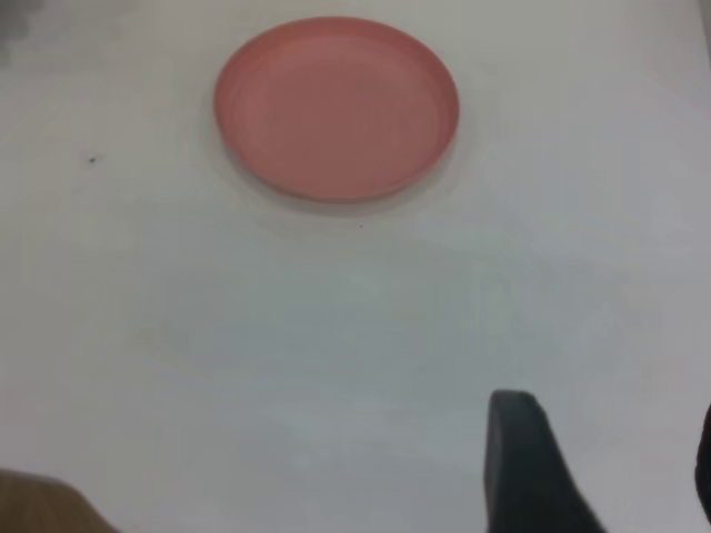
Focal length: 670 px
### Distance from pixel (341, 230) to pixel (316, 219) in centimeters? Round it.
Straight line: 2 centimeters.

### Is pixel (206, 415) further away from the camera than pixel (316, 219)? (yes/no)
no

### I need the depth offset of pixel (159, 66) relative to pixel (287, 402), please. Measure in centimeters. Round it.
I'd say 16 centimeters.

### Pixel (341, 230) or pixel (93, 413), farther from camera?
Pixel (341, 230) sits farther back.

